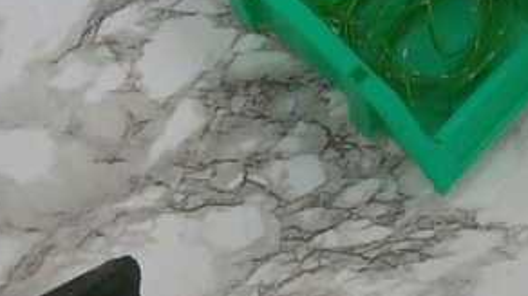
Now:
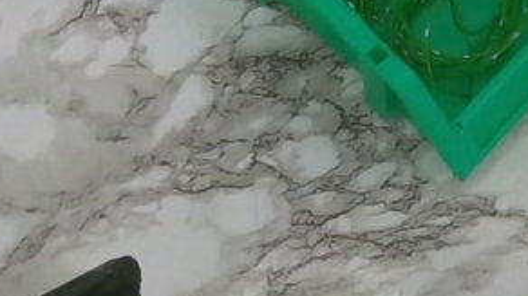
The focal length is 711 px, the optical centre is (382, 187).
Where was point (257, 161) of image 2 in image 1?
[248, 180]
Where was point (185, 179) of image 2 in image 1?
[179, 198]
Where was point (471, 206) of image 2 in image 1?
[452, 220]
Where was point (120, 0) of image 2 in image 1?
[117, 30]
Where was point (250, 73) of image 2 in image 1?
[241, 96]
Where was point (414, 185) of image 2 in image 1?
[399, 200]
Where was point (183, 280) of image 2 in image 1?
[177, 295]
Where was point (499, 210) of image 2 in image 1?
[480, 223]
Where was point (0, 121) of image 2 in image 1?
[2, 145]
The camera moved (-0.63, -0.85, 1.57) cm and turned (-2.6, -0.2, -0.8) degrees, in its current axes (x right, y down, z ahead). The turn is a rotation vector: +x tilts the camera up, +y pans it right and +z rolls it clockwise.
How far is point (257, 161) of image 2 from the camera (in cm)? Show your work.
Match in image 1: (248, 180)
Lens distortion: small
With the camera's turn undone = (248, 180) rotated by (2.6, 0.2, 0.8) degrees = (251, 146)
Shift in y = 146 - 161 = -15 px
Pixels from centre = 146 - 187 = -41 px
Depth = (focal length × move down - pixels from centre × move ahead) / shift = (711 × (-0.85) - (-41) × 1.57) / (-15) = (-604.35 - (-64.37)) / (-15) = -539.98 / (-15) = 36.0 cm
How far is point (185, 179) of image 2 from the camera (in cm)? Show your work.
Match in image 1: (179, 198)
Lens distortion: small
With the camera's turn undone = (179, 198) rotated by (2.6, 0.2, 0.8) degrees = (182, 163)
Shift in y = 163 - 179 = -16 px
Pixels from centre = 163 - 187 = -24 px
Depth = (focal length × move down - pixels from centre × move ahead) / shift = (711 × (-0.85) - (-24) × 1.57) / (-16) = (-604.35 - (-37.68)) / (-16) = -566.67 / (-16) = 35.4 cm
